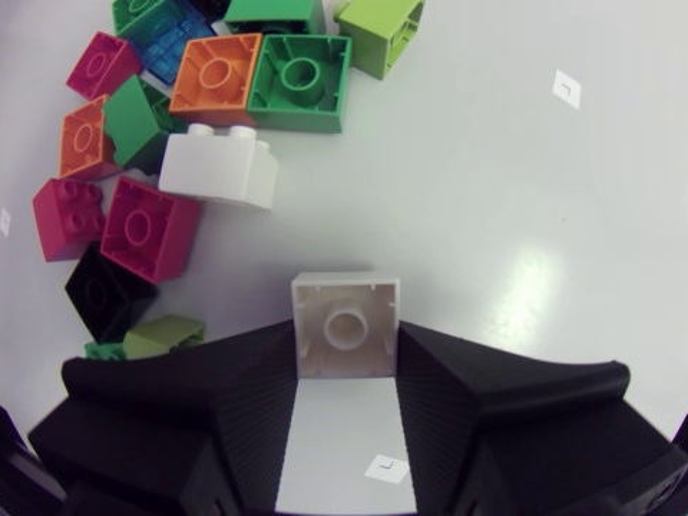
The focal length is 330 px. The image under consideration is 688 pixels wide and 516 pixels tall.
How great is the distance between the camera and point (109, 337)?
0.108 m

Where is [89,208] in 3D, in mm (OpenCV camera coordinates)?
(-115, -21, 113)

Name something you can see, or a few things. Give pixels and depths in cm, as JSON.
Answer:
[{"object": "white brick", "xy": [346, 318], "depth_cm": 9.9}]

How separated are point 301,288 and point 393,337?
32mm

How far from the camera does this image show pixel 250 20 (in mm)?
87

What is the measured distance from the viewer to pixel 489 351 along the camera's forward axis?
6.5 centimetres

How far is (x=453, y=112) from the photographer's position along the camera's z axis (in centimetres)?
11.5

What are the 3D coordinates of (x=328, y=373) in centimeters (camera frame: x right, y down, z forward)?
(-0.5, 3.8, 10.2)

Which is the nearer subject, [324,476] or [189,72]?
[189,72]

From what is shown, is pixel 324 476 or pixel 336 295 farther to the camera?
pixel 324 476

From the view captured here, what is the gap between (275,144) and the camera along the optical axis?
0.119 meters

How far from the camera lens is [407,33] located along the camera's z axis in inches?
4.34

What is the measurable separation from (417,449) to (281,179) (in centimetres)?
10.2

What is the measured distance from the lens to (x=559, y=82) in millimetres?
111

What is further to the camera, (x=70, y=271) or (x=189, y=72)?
(x=70, y=271)

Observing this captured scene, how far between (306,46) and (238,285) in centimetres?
9.4

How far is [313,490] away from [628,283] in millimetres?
186

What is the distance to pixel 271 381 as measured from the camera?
0.072m
